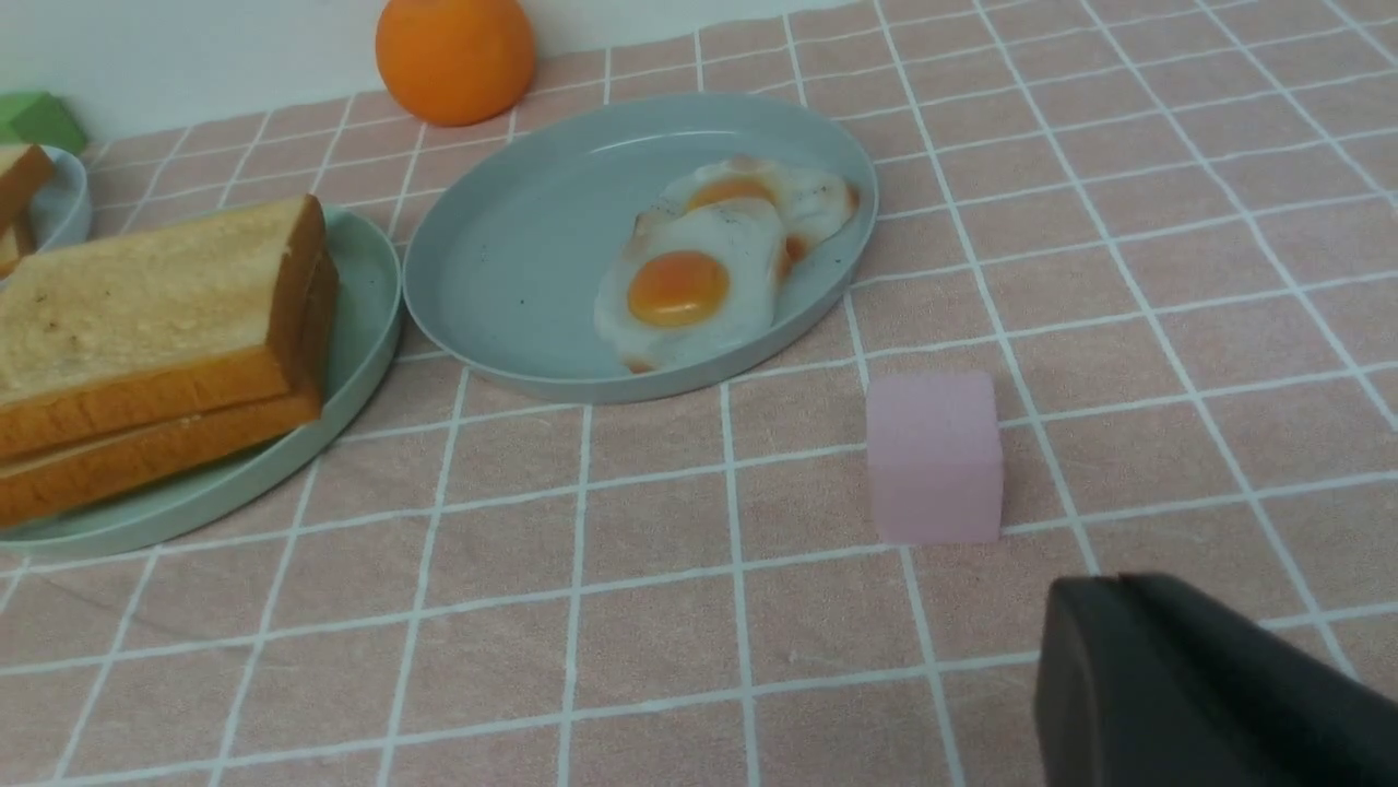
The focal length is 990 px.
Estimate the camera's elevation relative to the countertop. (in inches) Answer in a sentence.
It's 9.1 inches up.

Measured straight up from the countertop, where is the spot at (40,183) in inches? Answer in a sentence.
It's 0.9 inches up.

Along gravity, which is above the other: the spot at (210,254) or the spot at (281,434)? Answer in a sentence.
The spot at (210,254) is higher.

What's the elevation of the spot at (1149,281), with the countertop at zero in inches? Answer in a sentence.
Its height is 0.0 inches.

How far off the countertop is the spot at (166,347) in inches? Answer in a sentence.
Its height is 2.2 inches.

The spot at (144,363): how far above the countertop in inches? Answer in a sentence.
It's 2.3 inches up.

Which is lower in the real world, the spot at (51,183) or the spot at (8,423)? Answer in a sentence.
The spot at (51,183) is lower.

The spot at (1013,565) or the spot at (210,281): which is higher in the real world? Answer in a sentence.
The spot at (210,281) is higher.

